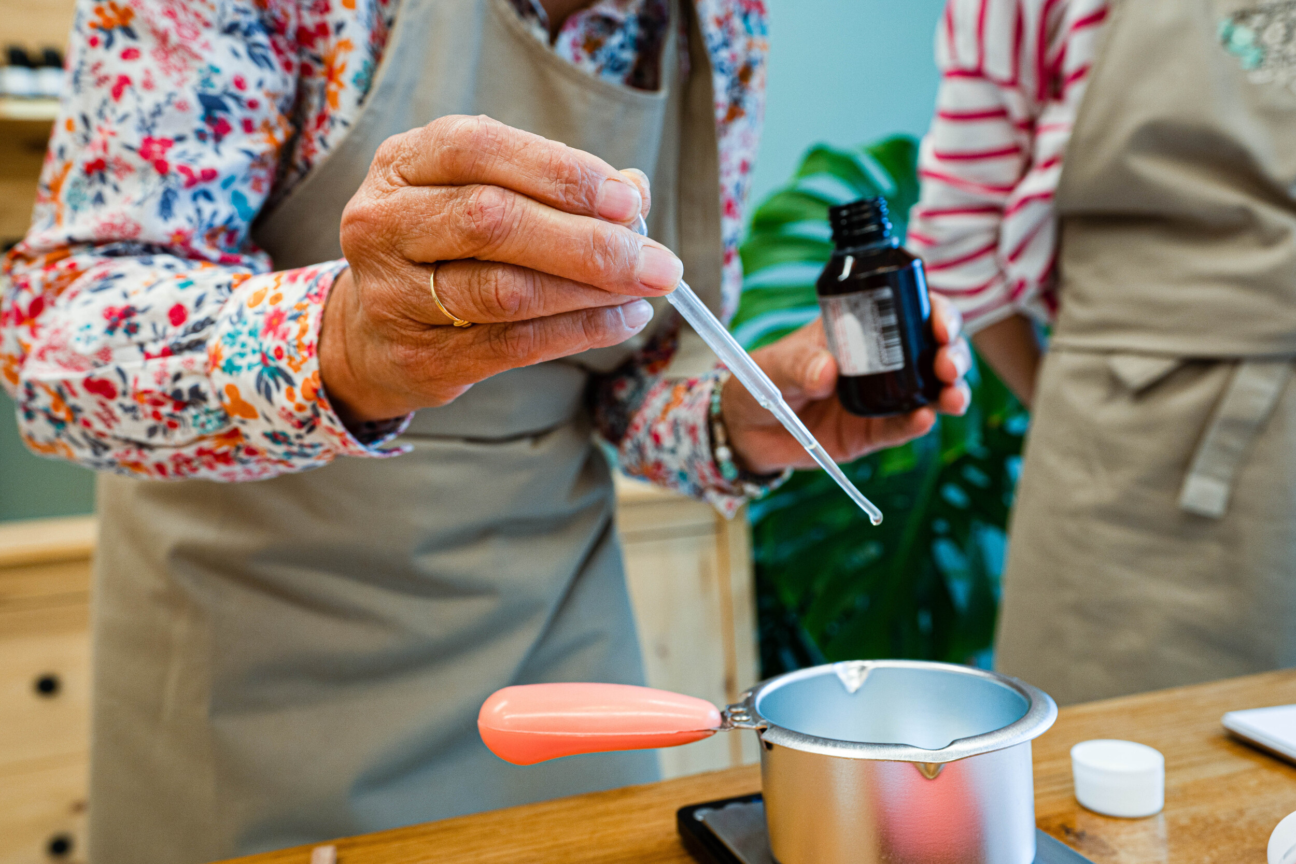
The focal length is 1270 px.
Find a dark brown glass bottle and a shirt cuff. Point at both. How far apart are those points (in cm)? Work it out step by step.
Dark brown glass bottle: pixel (877, 315), depth ≈ 66.1 cm
Shirt cuff: pixel (285, 372), depth ≈ 57.0 cm
Gap across the image ≈ 28.4 cm
Depth gap = 66.1 - 57.0 = 9.1 cm
Total distance = sqrt(gap across the image^2 + depth gap^2) = sqrt(28.4^2 + 9.1^2) = 29.8 cm
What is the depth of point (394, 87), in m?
0.704
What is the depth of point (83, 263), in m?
0.632
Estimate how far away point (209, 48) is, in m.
0.645
